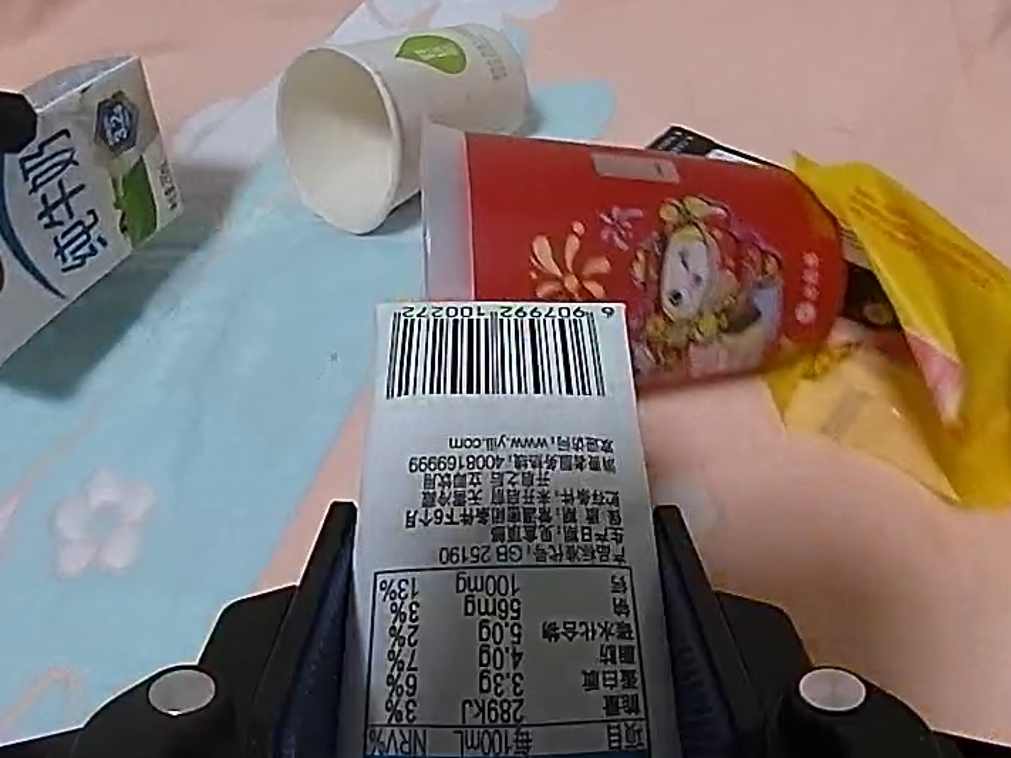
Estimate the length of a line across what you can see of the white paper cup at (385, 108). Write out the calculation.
Physical size ≈ 10.1 cm
Edges: (290, 174), (498, 31)
Size in pixels = √((498 − 290)² + (174 − 31)²) = 252 px
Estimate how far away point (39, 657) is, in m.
0.21
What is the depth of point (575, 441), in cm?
11.8
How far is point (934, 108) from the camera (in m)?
0.36
